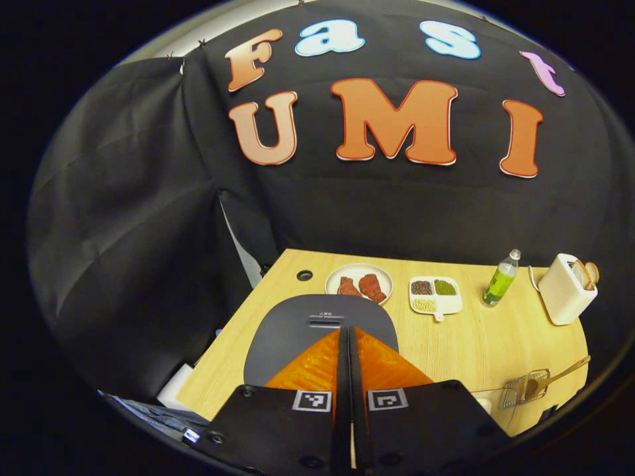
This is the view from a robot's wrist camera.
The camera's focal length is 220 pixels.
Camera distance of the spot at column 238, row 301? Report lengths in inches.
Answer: 47.0 in, roughly.
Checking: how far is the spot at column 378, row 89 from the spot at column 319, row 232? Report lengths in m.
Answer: Close to 0.627 m.
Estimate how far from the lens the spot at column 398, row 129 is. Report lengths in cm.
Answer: Roughly 49.9 cm from the viewpoint.
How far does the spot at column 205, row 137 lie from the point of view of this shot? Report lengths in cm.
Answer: Roughly 76.5 cm.
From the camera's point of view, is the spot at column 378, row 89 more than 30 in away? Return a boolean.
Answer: False
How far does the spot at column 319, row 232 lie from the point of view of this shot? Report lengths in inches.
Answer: Around 33.2 in.
